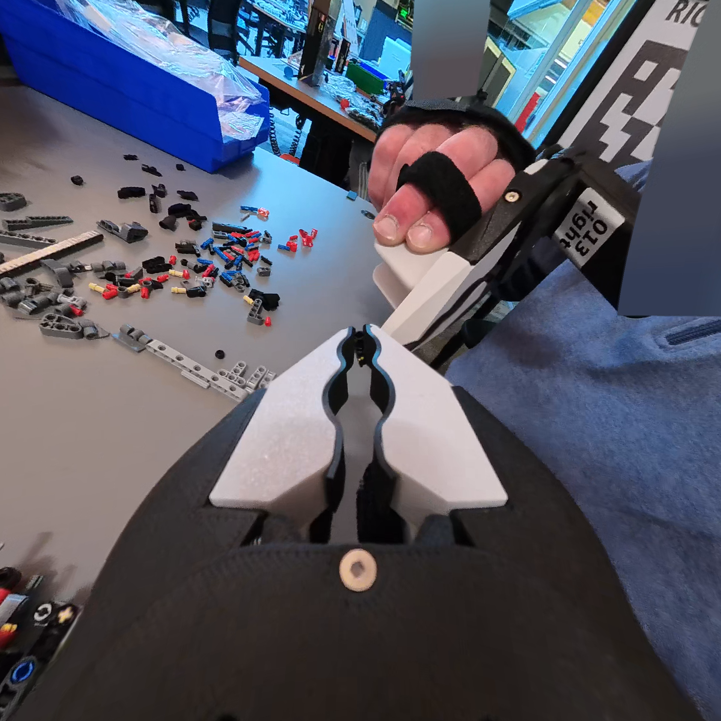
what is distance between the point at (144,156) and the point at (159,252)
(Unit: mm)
225
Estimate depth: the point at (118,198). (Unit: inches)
13.6
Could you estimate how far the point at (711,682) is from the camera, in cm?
15.1
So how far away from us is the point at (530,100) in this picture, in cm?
396.9
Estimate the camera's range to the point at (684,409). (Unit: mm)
201
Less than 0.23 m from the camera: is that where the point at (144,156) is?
no
